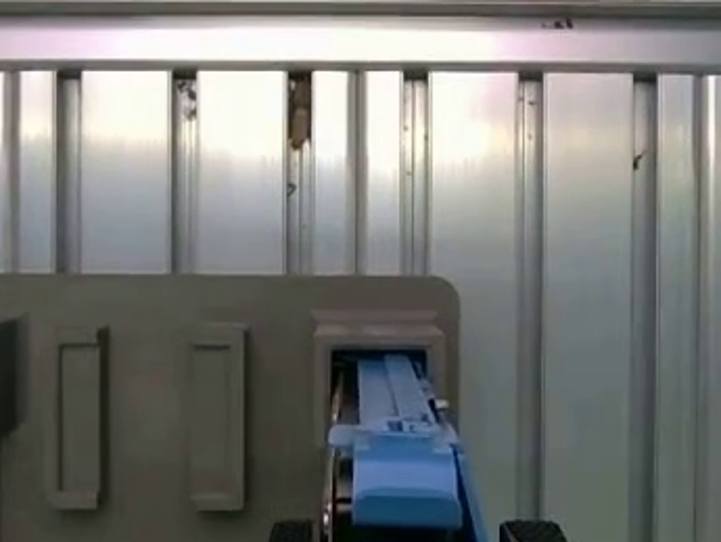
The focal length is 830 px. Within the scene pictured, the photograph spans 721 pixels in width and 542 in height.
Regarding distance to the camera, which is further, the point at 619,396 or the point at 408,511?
the point at 619,396

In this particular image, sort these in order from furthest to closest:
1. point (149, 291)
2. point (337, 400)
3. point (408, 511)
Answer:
point (149, 291) > point (337, 400) > point (408, 511)

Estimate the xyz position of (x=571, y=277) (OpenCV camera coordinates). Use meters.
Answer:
(0.073, 0.002, 0.289)

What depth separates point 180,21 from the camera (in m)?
0.283

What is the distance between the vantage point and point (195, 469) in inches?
10.77

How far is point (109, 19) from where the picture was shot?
0.928 feet

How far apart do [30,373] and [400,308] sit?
0.410 ft

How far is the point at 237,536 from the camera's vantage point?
0.925 ft

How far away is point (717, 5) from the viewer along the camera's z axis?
28.3 cm

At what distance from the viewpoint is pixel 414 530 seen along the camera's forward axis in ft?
0.433

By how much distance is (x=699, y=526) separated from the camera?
11.62 inches

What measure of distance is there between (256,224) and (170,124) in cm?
4.6

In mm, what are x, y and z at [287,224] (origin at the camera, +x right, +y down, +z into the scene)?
(-25, -16, 287)

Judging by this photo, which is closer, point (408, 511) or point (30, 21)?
point (408, 511)

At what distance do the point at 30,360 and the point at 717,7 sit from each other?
0.264 metres

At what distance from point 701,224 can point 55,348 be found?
0.733ft

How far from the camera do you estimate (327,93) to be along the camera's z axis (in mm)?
285

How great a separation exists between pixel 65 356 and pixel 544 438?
16.4 centimetres

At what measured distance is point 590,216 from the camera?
288mm

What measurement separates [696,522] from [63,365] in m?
0.224

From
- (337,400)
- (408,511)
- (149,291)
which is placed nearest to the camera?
(408,511)

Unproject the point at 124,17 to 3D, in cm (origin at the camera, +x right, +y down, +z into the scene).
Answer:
(-8.2, -8.8, 28.3)

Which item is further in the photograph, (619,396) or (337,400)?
(619,396)
